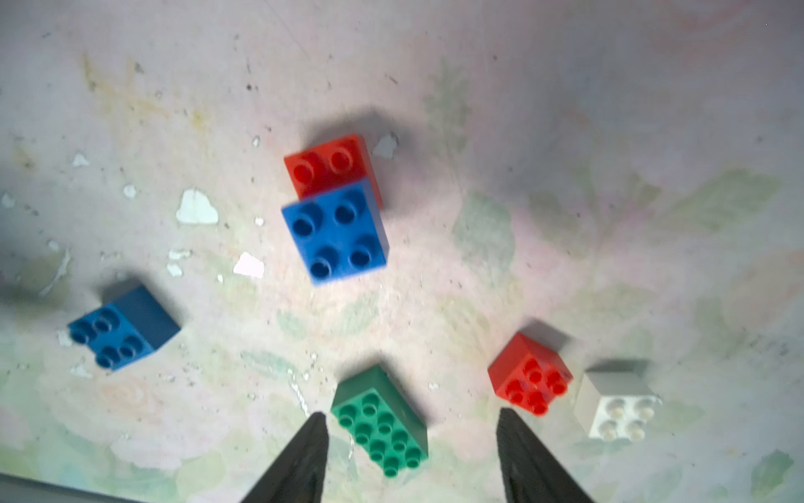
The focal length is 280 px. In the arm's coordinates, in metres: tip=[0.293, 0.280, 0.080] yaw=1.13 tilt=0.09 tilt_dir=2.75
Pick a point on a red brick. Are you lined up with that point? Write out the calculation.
Red brick: at (328, 163)
Where the gripper would land: (408, 303)
Gap right in the picture ≈ -0.032 m
Gap up in the picture ≈ 0.073 m
Picture right, in the arm's axes = (cos(yaw), sin(yaw)) = (cos(1.13), sin(1.13)) = (0.427, 0.904)
Picture up, in the arm's axes = (-sin(yaw), cos(yaw)) = (-0.904, 0.427)
Move = gap right × picture right + gap up × picture up = -0.032 × (0.427, 0.904) + 0.073 × (-0.904, 0.427) = (-0.080, 0.002) m
New position = tip + move = (0.293, 0.280) + (-0.080, 0.002) = (0.213, 0.282) m
Distance to move = √((-0.080)² + 0.002²) = 0.080 m
Lined up (within 0.02 m)? 0.080 ≥ 0.02, so no
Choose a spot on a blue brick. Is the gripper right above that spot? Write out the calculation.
Blue brick: at (337, 233)
Where the gripper would land: (408, 303)
Gap right in the picture ≈ -0.027 m
Gap up in the picture ≈ 0.051 m
Picture right, in the arm's axes = (cos(yaw), sin(yaw)) = (cos(1.13), sin(1.13)) = (0.427, 0.904)
Picture up, in the arm's axes = (-sin(yaw), cos(yaw)) = (-0.904, 0.427)
Move = gap right × picture right + gap up × picture up = -0.027 × (0.427, 0.904) + 0.051 × (-0.904, 0.427) = (-0.058, -0.003) m
New position = tip + move = (0.293, 0.280) + (-0.058, -0.003) = (0.235, 0.277) m
Distance to move = √((-0.058)² + (-0.003)²) = 0.058 m
Lined up (within 0.02 m)? 0.058 ≥ 0.02, so no
